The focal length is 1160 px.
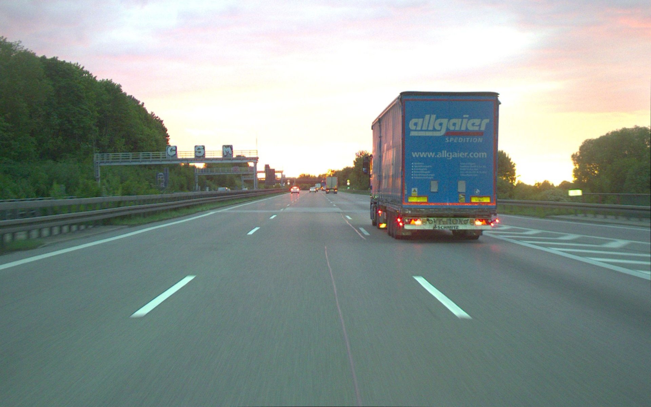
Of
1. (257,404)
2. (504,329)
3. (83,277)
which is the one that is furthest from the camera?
(83,277)

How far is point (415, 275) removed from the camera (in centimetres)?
1948

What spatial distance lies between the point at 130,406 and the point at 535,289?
10.1 m

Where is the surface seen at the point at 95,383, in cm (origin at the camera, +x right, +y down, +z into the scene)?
(-175, 140, 892)

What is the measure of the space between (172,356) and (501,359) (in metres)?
2.89

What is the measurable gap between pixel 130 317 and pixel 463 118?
17.6 meters

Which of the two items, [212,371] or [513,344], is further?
[513,344]

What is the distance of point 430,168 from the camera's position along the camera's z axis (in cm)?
2968

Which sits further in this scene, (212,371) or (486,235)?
(486,235)

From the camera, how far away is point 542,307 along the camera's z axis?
576 inches

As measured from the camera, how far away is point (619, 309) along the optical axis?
14315 mm

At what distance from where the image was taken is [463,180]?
29697 mm

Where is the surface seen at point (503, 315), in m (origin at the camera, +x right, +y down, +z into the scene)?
(2.10, 1.35, 13.56)

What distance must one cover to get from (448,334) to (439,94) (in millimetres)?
18343

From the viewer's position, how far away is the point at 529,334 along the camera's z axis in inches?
468

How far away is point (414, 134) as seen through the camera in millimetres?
29574

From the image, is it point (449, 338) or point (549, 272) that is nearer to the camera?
point (449, 338)

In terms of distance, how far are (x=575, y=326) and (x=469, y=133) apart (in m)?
17.2

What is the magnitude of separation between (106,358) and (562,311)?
6225 millimetres

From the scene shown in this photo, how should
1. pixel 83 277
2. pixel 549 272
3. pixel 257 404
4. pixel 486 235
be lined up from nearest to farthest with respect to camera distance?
pixel 257 404, pixel 83 277, pixel 549 272, pixel 486 235

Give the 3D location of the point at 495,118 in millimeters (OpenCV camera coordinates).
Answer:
(4386, -2061, 29649)

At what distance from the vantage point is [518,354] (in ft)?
34.3

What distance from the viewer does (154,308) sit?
14.2 meters
